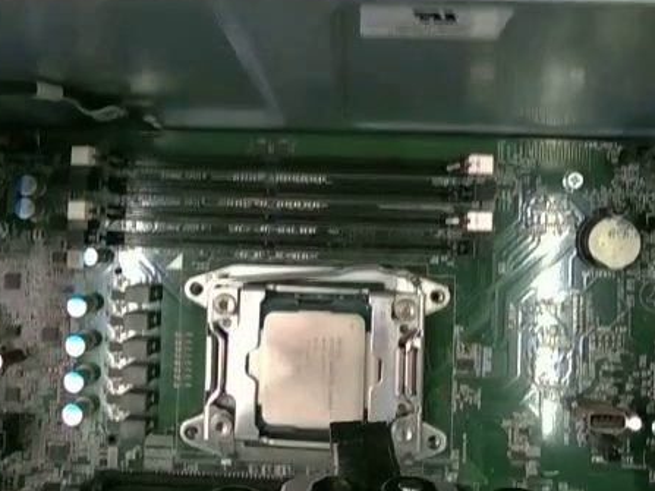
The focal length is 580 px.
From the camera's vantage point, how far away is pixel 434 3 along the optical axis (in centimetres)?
8.4

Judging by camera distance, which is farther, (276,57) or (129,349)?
(129,349)

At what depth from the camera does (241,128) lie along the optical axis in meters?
0.229

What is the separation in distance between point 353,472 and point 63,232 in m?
0.161

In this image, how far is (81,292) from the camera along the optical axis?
9.10 inches

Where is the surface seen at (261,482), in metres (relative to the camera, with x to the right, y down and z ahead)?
(-0.025, 0.091, 0.228)

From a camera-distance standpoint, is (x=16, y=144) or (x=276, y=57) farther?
(x=16, y=144)

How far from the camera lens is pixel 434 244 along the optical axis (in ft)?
0.738

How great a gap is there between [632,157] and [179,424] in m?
0.206

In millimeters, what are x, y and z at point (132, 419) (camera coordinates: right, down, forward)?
(-75, 67, 226)

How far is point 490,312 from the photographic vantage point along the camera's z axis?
227mm

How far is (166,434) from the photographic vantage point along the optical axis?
9.05 inches

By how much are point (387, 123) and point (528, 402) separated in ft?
0.394

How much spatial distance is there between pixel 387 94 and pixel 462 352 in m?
0.106

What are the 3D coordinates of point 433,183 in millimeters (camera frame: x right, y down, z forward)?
(41, -24, 224)

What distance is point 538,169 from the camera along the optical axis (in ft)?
0.743

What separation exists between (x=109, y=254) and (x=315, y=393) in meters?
0.097

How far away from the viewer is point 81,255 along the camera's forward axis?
8.82 inches

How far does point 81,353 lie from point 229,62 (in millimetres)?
133

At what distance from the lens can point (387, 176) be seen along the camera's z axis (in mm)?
226
